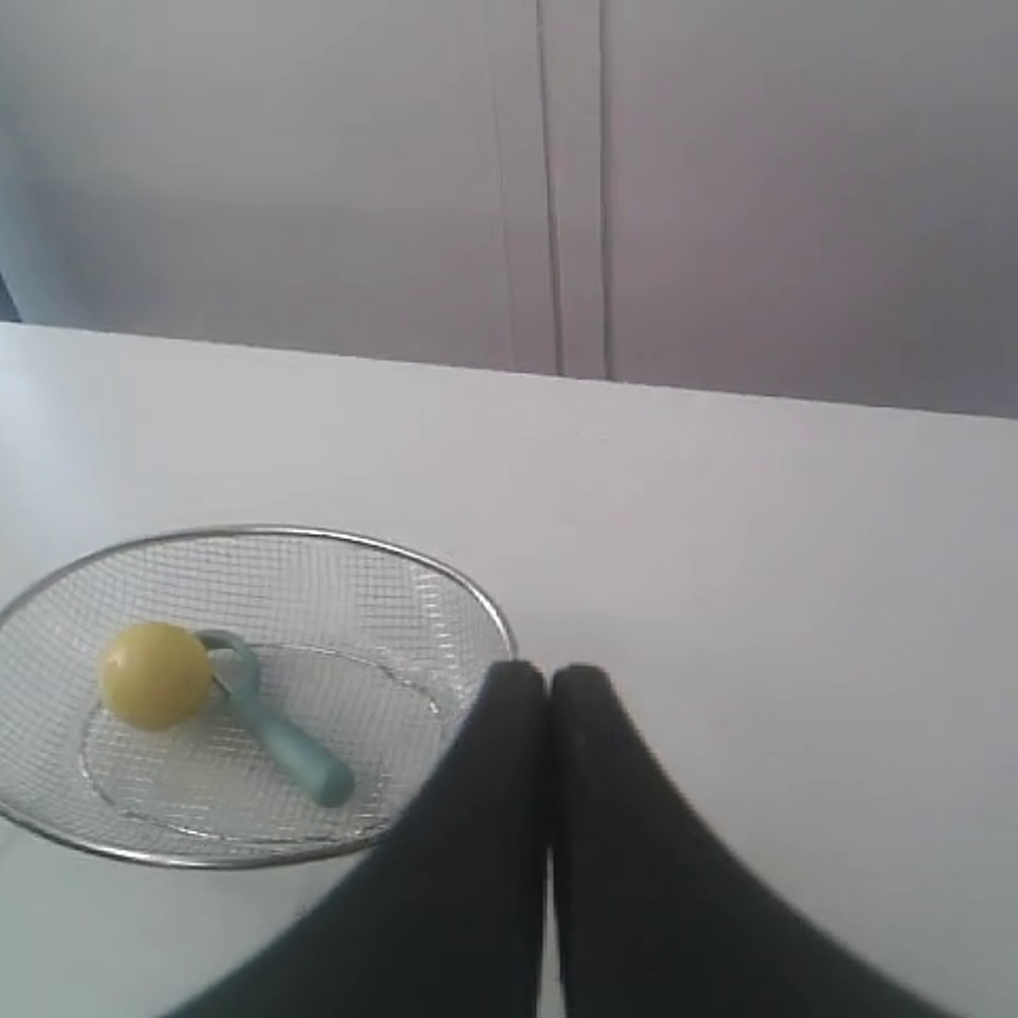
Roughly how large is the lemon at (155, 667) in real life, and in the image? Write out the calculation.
Physical size ≈ 5.9 cm
Edge pixels: (155, 622), (155, 728)
Apparent size = 728 - 622 = 106 px
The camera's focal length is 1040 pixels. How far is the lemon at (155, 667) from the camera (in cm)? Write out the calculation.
Depth = focal length × physical size / apparent size = 1040 × 5.9 / 106 = 57.9 cm
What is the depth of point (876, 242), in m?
1.194
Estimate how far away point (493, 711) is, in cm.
10.2
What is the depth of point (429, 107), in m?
1.197
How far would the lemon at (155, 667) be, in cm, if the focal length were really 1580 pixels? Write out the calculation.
Depth = focal length × physical size / apparent size = 1580 × 5.9 / 106 = 87.9 cm
